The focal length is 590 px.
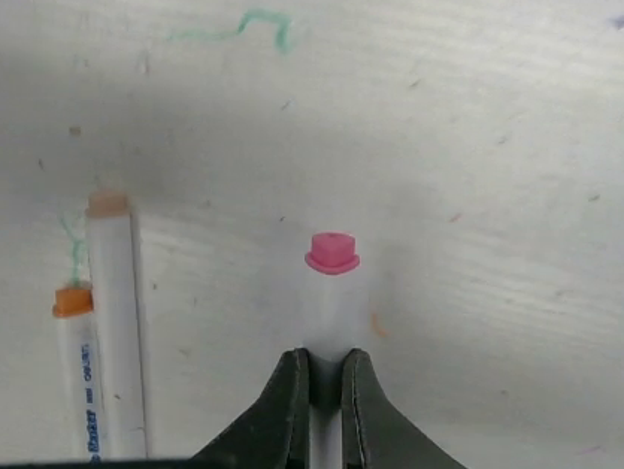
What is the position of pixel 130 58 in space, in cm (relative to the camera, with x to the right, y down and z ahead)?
(-5.2, -5.0, 17.4)

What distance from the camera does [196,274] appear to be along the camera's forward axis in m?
0.185

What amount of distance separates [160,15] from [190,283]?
78 millimetres

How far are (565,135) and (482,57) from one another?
3.2 centimetres

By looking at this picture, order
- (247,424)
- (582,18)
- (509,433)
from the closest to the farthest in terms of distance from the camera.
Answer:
(247,424) → (582,18) → (509,433)

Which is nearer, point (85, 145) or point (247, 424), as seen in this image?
point (247, 424)

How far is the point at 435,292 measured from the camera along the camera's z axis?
180mm

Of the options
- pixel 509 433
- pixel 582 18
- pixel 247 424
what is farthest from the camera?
pixel 509 433

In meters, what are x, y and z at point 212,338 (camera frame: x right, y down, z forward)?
(-0.032, 0.034, 0.188)

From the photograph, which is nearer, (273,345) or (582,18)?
(582,18)

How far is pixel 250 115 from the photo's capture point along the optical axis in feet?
0.571

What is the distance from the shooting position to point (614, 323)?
0.580ft

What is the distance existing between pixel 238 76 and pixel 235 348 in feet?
0.274

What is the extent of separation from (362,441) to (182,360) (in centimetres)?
11.3

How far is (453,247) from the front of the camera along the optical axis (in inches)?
6.95

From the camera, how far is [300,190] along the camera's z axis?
177mm

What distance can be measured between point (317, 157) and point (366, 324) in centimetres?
5.4

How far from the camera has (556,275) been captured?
17.5 cm

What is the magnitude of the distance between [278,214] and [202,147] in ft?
0.098

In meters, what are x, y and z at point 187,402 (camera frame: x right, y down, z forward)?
(-0.042, 0.056, 0.194)

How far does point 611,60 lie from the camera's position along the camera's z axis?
0.533 feet

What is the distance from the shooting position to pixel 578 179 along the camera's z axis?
16.9cm
